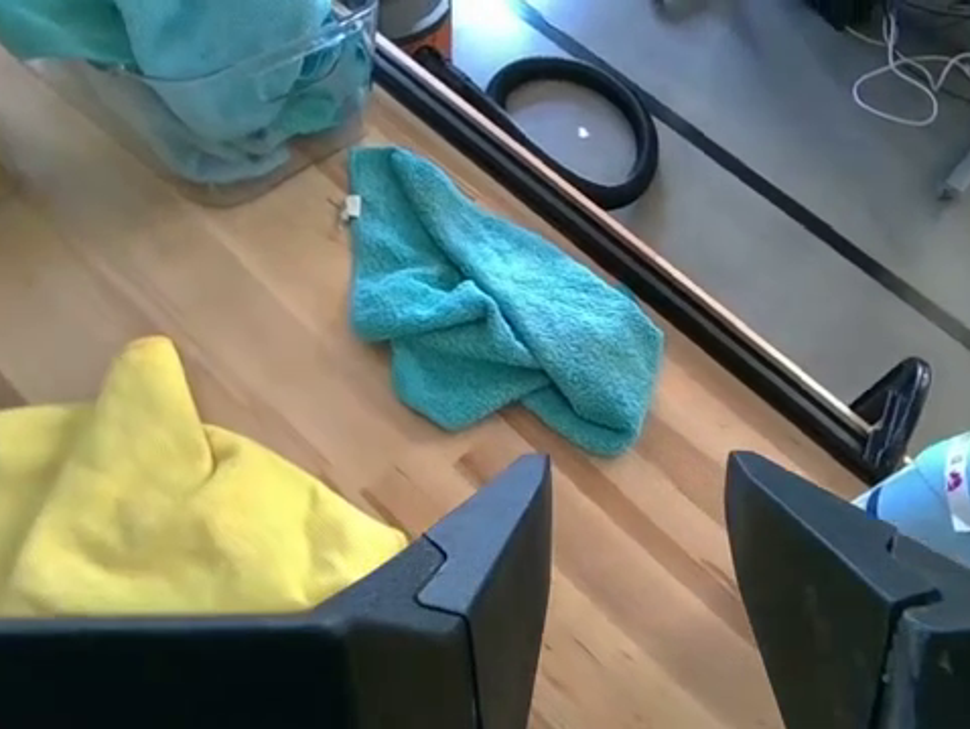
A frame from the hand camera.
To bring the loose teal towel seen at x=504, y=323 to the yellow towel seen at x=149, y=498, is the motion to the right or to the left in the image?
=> Left
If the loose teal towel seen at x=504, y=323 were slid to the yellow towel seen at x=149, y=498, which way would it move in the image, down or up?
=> Down
